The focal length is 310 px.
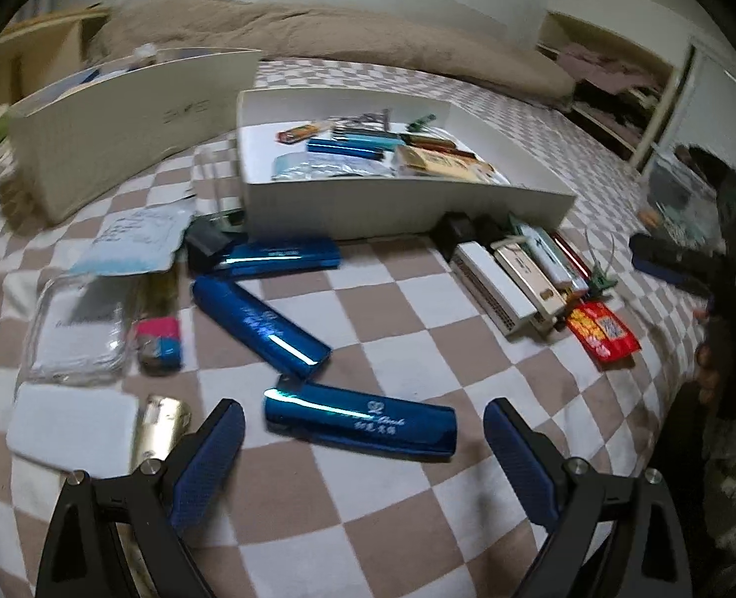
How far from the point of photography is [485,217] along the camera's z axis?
0.738 feet

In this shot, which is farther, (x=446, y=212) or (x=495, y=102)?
(x=495, y=102)

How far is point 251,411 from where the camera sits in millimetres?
114

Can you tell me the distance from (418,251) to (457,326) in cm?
6.6

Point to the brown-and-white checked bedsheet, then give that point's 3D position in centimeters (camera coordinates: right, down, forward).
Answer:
(415, 309), at (2.7, 0.6, 17.4)

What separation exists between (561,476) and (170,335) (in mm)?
155

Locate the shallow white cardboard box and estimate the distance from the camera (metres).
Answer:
(404,202), 0.191 metres

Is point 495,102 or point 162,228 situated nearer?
point 162,228

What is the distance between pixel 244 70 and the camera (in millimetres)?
284

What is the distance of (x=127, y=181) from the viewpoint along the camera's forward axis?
8.52 inches

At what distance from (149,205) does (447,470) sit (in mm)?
266

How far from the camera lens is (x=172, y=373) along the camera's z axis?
0.371ft

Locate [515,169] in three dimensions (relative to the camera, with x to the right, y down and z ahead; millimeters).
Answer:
(184, -164, 326)

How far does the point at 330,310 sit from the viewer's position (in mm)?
162

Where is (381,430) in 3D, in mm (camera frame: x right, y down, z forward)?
(5, 51, 111)

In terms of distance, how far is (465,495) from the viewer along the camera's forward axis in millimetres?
105

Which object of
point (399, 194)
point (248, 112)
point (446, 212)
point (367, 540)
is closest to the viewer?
point (367, 540)

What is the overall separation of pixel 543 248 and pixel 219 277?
23.5 centimetres

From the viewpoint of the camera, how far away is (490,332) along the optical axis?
172 millimetres
